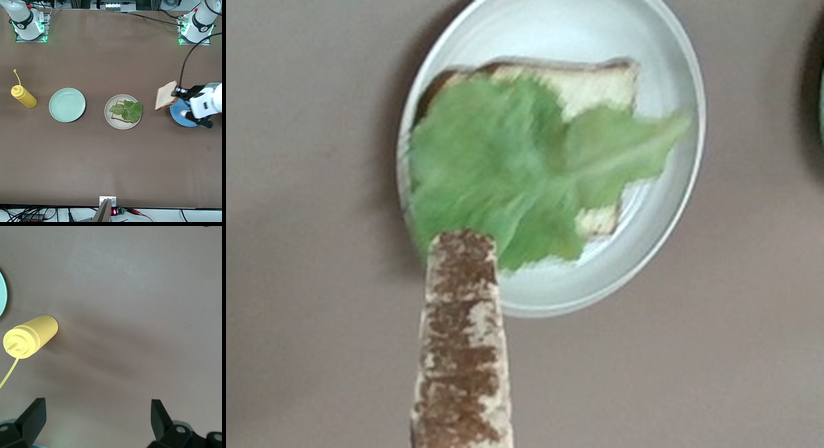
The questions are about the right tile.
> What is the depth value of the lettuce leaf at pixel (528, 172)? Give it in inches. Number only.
17.8
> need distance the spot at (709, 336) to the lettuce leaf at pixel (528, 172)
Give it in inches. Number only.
9.2
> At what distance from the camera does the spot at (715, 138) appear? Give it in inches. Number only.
21.8
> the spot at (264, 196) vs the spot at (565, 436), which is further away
spot at (565, 436)
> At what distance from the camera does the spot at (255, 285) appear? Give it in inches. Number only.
17.0
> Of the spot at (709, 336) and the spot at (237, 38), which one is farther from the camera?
spot at (709, 336)
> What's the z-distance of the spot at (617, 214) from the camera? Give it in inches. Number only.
20.1
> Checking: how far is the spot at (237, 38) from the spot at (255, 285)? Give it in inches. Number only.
5.0
